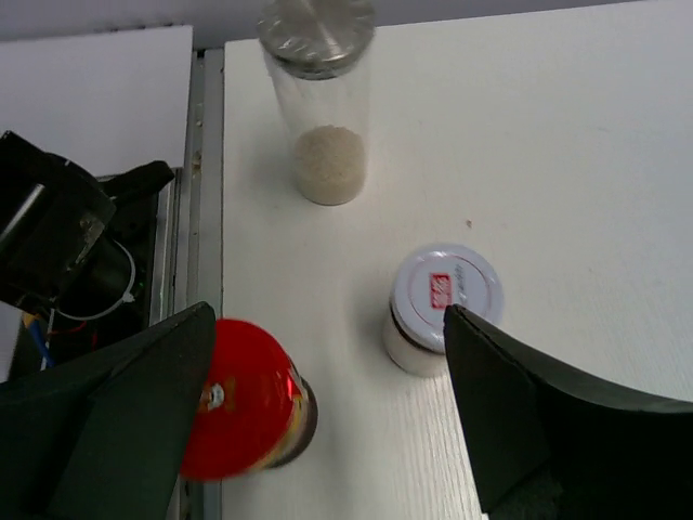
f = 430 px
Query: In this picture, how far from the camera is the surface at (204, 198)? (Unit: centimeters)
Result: 38.6 centimeters.
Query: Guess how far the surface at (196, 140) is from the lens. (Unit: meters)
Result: 0.411 meters.
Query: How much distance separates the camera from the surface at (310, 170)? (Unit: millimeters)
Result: 328 millimeters.
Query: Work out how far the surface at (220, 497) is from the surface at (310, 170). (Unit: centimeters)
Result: 23.9 centimeters.
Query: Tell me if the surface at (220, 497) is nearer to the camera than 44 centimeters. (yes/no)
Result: Yes.
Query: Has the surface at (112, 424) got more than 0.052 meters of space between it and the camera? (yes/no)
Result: Yes.
